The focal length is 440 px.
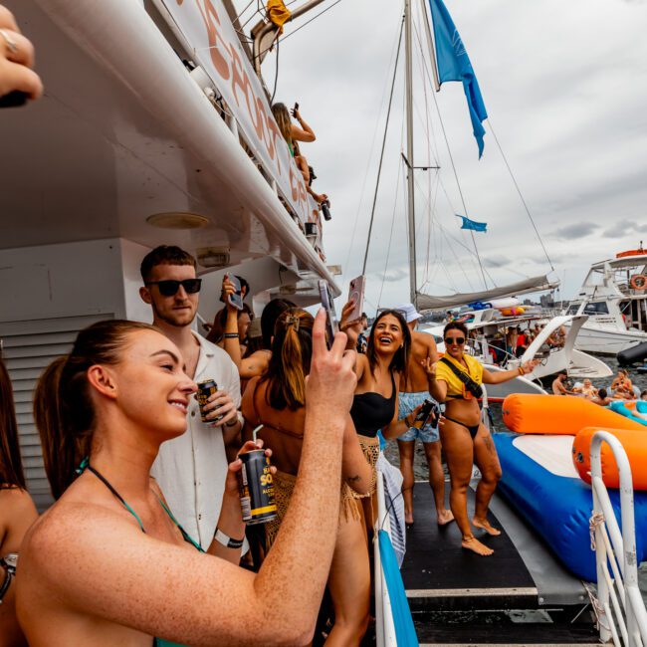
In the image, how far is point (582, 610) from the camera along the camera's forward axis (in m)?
3.48

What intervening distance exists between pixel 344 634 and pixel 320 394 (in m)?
1.80

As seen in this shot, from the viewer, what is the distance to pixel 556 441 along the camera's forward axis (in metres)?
5.33

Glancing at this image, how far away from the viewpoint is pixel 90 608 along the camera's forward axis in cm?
84

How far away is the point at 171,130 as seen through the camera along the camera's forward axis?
4.74 feet

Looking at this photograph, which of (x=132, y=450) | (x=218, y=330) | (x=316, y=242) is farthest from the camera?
(x=316, y=242)

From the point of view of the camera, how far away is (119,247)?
2.87 meters

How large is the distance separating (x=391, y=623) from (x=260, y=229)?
2205 millimetres

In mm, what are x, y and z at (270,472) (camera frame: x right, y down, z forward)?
(-171, 477, 1413)

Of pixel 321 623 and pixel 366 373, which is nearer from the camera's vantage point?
pixel 321 623

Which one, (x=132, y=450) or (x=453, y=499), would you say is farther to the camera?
(x=453, y=499)

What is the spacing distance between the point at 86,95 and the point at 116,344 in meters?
0.72

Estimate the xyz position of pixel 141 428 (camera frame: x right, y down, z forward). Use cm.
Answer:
(-49, 29, 120)

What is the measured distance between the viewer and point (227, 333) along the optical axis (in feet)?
9.37

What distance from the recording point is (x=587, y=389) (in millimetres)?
9273

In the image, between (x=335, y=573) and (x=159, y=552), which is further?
(x=335, y=573)

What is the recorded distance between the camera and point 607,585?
310cm

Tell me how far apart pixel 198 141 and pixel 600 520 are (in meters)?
3.55

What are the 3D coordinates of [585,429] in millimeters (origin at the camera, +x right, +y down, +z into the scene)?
(2305, 932, 3877)

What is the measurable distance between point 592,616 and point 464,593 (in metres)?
1.00

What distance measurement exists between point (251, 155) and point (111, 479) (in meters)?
2.18

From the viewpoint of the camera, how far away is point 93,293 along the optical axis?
2.86m

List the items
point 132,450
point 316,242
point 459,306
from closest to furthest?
point 132,450, point 316,242, point 459,306
